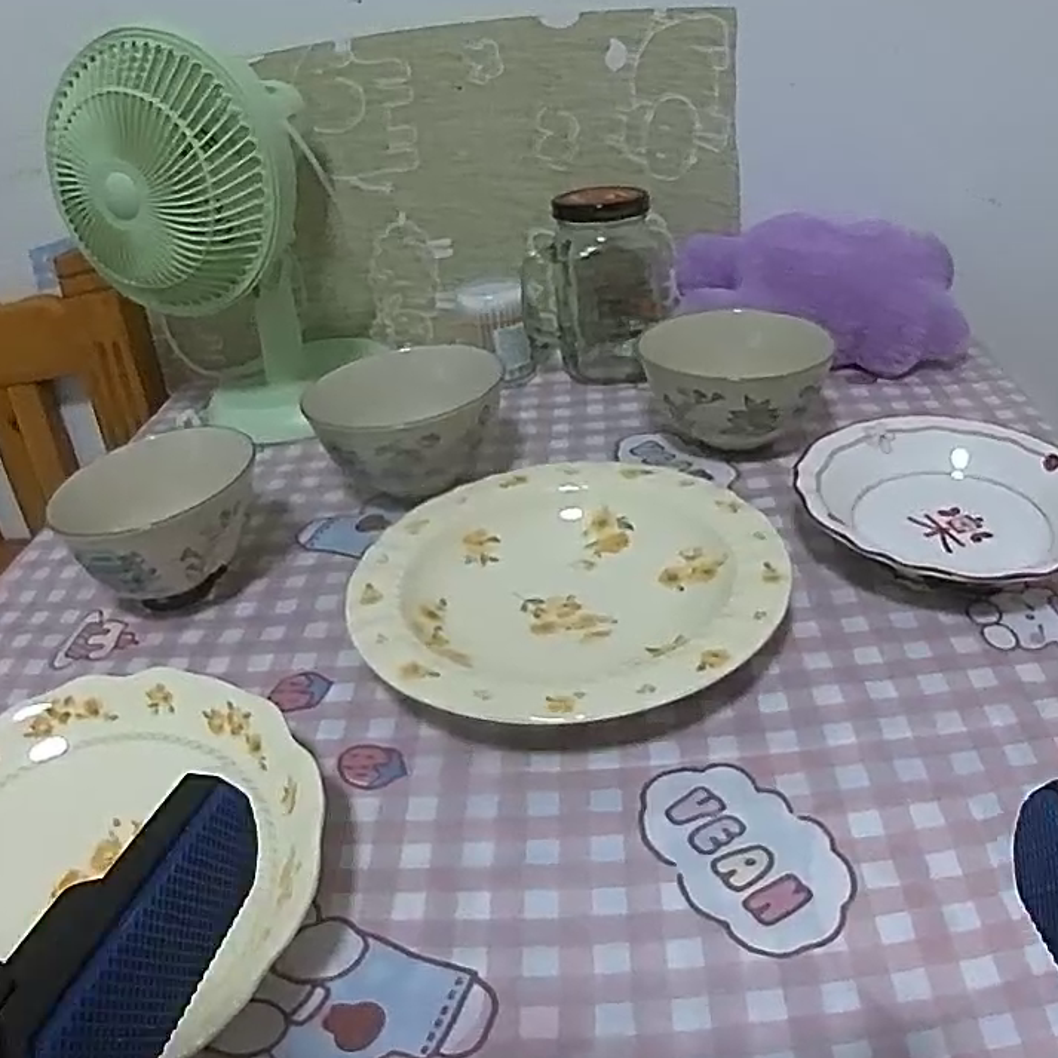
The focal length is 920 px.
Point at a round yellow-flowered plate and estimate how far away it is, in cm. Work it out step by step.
Location: (569, 592)
Edges: (346, 611), (791, 577)
Size in the image = sqrt((791 - 346)**2 + (611 - 577)**2) = 446 px
Actual size ~ 20.4 cm
Depth = focal length * actual size / size in the image = 920 * 20.4 / 446 = 42.1 cm
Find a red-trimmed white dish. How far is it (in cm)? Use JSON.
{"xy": [954, 518], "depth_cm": 49.1}
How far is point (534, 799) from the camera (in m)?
0.347
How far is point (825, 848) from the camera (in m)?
0.317
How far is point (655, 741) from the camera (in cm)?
37.1
